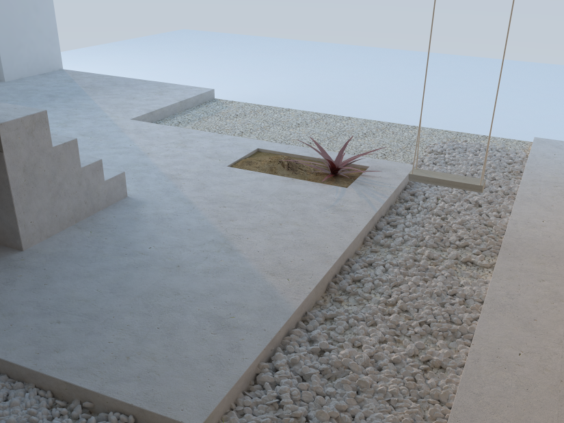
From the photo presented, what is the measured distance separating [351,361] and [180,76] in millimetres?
10034

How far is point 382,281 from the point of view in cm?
340

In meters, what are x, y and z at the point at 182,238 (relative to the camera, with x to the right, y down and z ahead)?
(-0.60, 0.16, 3.66)

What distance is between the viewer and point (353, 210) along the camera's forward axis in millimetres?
4092

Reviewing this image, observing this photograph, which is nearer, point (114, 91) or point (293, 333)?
point (293, 333)

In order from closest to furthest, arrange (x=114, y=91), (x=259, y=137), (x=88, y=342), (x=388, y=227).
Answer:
(x=88, y=342) < (x=388, y=227) < (x=259, y=137) < (x=114, y=91)

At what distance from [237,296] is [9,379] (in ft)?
3.58

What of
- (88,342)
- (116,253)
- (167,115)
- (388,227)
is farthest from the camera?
(167,115)

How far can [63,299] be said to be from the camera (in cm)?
300

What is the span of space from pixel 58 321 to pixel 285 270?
3.88ft

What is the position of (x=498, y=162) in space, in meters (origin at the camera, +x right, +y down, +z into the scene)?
(1.93, -0.43, 5.35)

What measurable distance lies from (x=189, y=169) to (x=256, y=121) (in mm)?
1915

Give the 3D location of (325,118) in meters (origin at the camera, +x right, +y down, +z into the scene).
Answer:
(0.49, -1.02, 6.75)

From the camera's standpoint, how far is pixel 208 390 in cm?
238

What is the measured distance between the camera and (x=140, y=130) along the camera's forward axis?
576 cm

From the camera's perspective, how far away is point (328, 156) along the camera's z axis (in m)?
4.90

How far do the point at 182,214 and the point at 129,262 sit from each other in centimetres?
69

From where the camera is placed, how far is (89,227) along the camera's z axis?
3768 millimetres

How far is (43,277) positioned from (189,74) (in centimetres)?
938

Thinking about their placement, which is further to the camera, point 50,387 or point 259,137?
point 259,137

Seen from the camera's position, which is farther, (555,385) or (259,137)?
(259,137)

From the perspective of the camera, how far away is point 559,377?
8.44 ft

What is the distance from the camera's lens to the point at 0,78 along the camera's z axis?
24.8 ft
